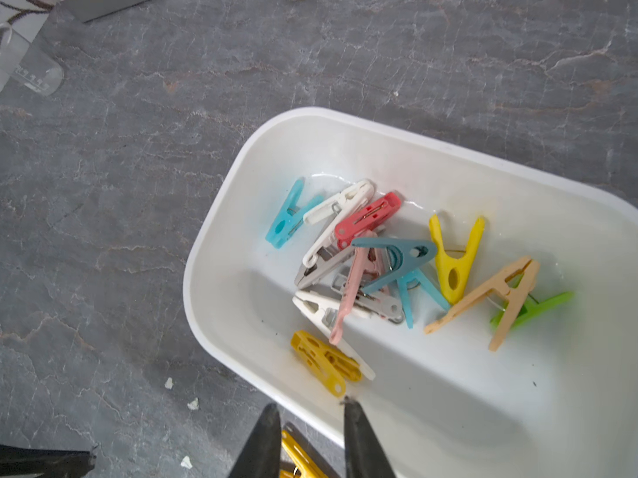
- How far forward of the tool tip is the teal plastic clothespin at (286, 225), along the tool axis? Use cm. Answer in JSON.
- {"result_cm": 16.4}
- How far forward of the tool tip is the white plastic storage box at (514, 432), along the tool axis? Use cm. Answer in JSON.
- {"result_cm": 5.7}
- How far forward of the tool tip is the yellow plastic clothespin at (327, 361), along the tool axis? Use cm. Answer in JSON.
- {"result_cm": 8.9}
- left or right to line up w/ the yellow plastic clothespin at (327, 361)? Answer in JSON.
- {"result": "right"}
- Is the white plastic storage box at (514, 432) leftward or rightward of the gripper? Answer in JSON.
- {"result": "right"}
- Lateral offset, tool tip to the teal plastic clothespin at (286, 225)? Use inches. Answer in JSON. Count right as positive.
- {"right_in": -0.7}
